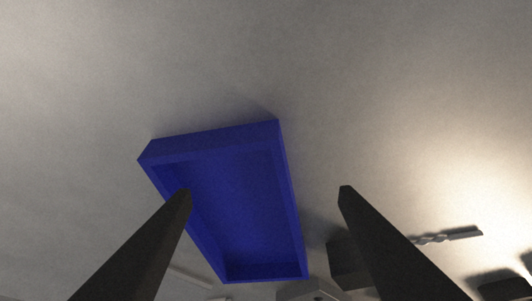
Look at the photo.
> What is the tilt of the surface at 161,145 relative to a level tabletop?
90°
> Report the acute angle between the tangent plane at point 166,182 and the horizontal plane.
90°
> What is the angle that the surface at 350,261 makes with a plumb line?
0°
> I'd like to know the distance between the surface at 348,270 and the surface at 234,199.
0.113 metres
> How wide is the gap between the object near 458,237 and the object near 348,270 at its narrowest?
0.037 metres
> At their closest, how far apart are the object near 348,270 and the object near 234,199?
0.020 metres
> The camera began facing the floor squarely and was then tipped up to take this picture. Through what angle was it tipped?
38°
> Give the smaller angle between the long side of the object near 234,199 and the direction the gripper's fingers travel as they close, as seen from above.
79°
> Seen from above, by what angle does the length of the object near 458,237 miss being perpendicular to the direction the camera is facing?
22°
